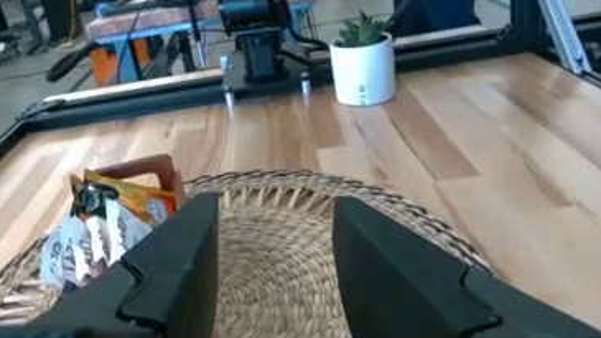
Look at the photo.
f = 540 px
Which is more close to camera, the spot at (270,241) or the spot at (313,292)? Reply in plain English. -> In the depth comparison of the spot at (270,241) and the spot at (313,292), the closer one is the spot at (313,292).
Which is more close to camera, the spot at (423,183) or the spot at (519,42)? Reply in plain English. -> In the depth comparison of the spot at (423,183) and the spot at (519,42), the closer one is the spot at (423,183).
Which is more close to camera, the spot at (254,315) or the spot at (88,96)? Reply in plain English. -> In the depth comparison of the spot at (254,315) and the spot at (88,96), the closer one is the spot at (254,315).
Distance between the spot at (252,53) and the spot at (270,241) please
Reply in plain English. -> The vector from the spot at (252,53) to the spot at (270,241) has a length of 37.8 cm.
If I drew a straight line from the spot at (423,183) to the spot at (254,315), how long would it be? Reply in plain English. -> The Euclidean distance from the spot at (423,183) to the spot at (254,315) measures 19.9 cm.
